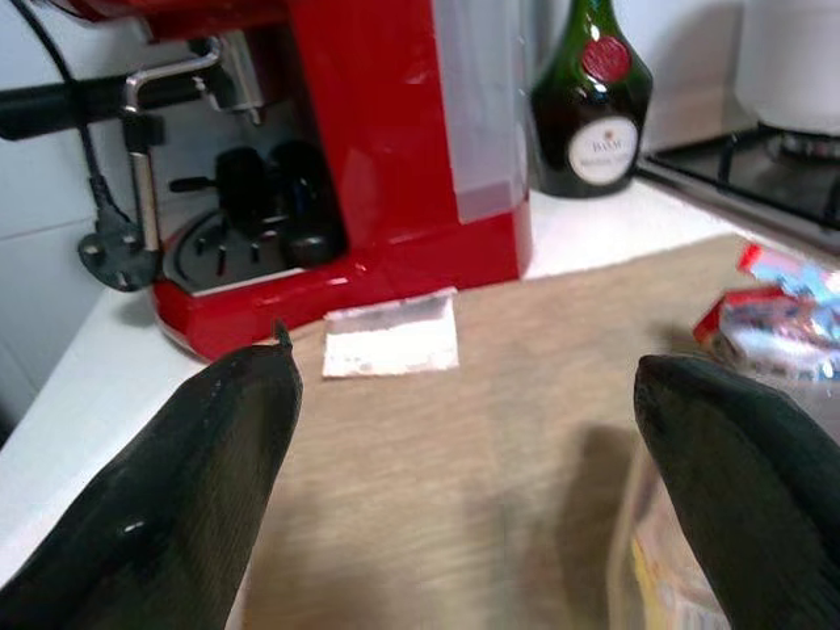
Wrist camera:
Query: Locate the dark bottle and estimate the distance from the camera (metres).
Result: [605, 99], 0.413m
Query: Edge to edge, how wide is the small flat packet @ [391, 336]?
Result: ~0.074m
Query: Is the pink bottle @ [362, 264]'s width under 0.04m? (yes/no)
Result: No pink bottle visible
